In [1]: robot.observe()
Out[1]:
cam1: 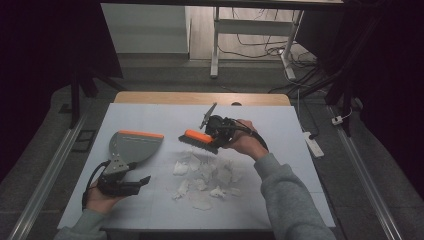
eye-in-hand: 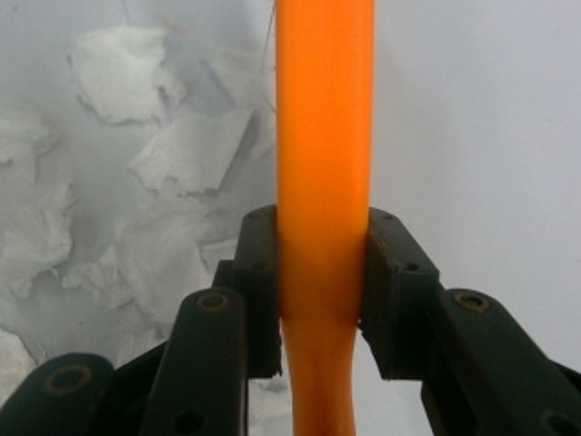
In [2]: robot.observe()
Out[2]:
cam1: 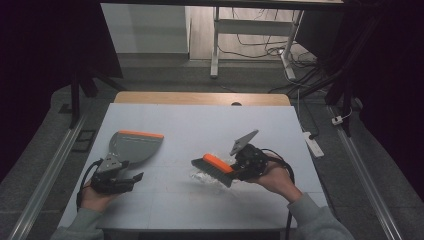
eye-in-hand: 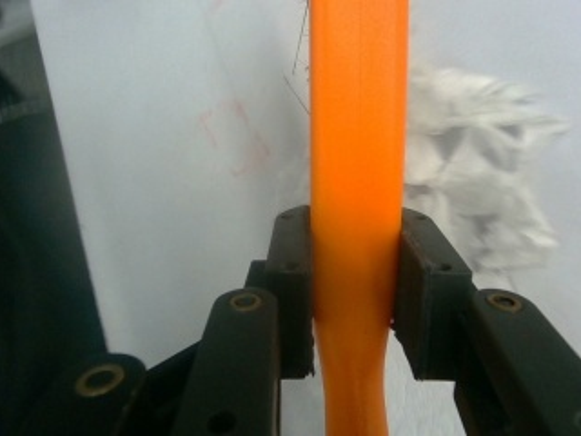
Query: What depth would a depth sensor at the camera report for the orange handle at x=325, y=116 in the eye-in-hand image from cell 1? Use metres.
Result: Approximately 0.083 m
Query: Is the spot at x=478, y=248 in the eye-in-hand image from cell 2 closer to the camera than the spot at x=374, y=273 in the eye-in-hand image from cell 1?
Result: No
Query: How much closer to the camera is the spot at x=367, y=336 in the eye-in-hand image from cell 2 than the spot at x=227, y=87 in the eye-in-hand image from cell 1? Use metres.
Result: 0.108 m
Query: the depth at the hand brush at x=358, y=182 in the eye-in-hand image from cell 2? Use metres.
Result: Approximately 0.086 m
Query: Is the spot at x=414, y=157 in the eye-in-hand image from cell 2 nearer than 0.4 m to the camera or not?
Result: Yes
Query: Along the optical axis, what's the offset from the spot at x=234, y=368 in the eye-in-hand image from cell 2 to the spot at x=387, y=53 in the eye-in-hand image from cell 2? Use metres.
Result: Approximately 0.024 m
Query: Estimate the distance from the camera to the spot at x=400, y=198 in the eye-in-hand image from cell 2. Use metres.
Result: Approximately 0.089 m
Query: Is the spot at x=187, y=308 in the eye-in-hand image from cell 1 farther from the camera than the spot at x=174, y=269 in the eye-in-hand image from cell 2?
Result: No
